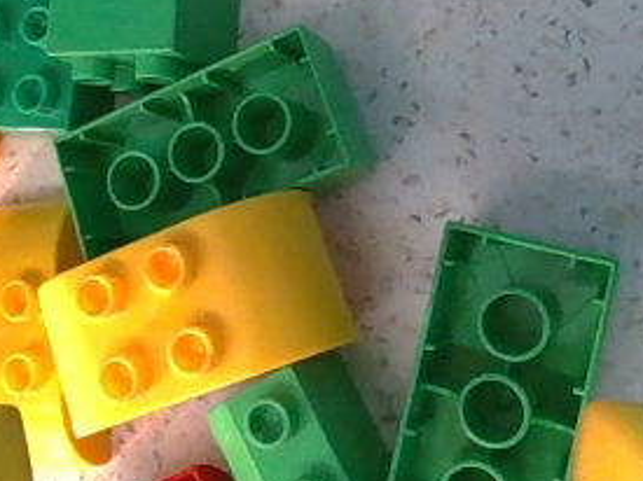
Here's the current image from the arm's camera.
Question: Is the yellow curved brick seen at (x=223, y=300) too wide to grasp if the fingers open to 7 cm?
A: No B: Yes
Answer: A

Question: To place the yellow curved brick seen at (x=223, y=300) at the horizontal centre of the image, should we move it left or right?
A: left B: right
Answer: B

